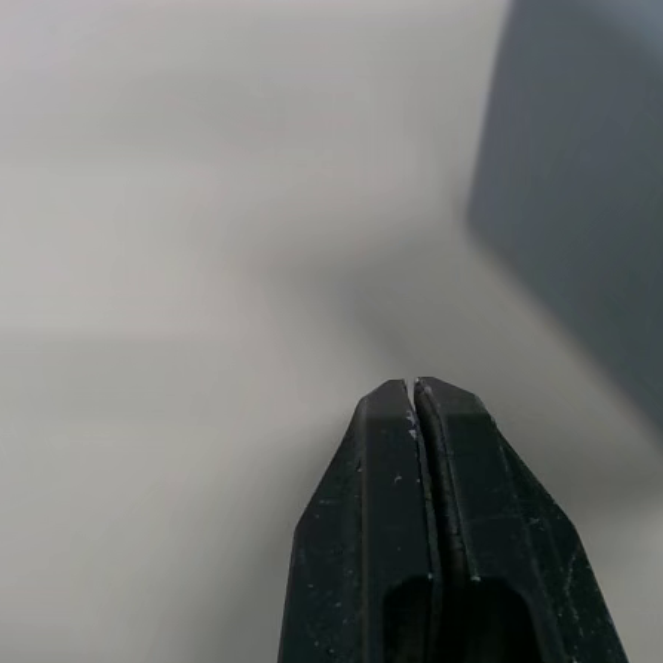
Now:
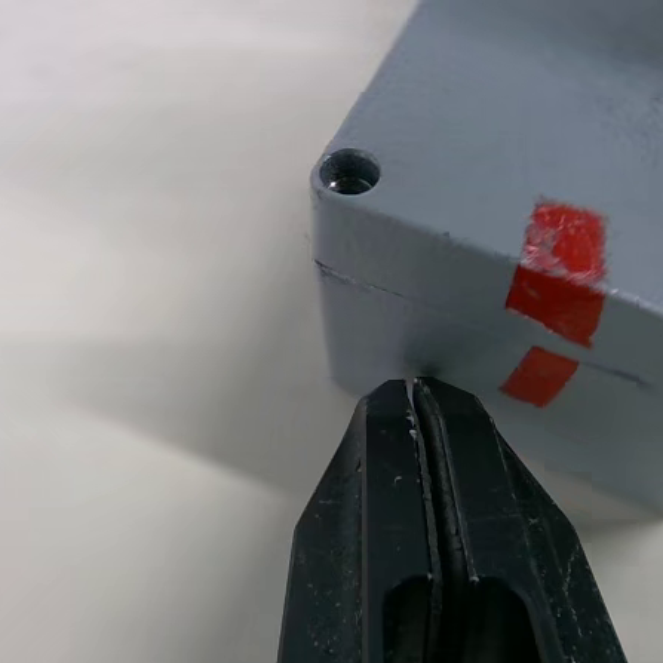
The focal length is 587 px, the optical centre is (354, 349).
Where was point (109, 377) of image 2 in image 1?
[220, 269]
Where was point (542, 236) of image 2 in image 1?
moved
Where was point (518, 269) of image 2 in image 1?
moved
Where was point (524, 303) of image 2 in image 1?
moved
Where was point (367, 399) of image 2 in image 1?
on the gripper
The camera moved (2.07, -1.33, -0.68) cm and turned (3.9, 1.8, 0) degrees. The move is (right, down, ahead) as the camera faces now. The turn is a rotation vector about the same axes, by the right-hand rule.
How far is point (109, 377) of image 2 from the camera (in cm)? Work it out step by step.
In image 1: (220, 269)
Lens distortion: small
Without the rotation = (220, 269) rotated by (-3.9, -1.8, 0) degrees = (201, 309)
Disparity in x = 201 − 109 = 92 px
Pixels from centre = 201 − 354 = -153 px
Depth = (focal length × move right − pixels from centre × move ahead) ÷ disparity = (587 × 2.07 − (-153) × (-0.68)) ÷ 92 = (1215.09 − 104.04) ÷ 92 = 1111.05 ÷ 92 = 12.1 cm
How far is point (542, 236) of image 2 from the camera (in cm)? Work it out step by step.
In image 1: it moved, so can't triangulate
Depth ≈ 6.6 cm
